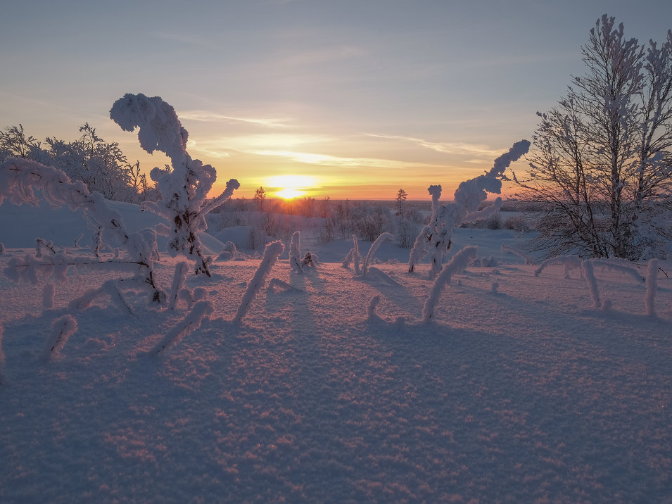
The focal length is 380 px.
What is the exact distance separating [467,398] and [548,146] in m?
7.48

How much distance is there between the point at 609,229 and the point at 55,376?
324 inches

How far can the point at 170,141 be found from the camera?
206 centimetres

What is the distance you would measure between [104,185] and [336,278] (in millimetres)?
16733

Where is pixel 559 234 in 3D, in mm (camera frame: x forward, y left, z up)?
(7723, -4523, 345)

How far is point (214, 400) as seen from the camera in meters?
1.00

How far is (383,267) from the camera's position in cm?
384

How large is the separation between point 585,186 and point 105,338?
26.0ft

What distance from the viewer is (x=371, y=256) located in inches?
121

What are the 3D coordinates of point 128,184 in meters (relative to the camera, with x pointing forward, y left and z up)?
(20.40, 10.90, 3.52)

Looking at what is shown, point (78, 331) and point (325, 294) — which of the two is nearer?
point (78, 331)

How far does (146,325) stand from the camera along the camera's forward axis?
1508 mm

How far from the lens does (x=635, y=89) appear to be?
21.8 feet

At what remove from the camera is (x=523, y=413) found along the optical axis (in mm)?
960

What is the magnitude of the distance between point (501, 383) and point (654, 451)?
14.3 inches

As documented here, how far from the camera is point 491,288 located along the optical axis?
2.52 metres

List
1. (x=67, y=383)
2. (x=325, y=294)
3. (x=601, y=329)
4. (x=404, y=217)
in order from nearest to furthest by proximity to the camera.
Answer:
(x=67, y=383)
(x=601, y=329)
(x=325, y=294)
(x=404, y=217)

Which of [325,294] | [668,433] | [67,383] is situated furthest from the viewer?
[325,294]

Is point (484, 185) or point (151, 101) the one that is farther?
point (484, 185)

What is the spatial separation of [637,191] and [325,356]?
7660 millimetres

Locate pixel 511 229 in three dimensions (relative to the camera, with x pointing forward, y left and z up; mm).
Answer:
(18697, -8583, 1110)

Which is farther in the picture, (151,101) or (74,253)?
(74,253)

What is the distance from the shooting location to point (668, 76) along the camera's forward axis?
6.51m
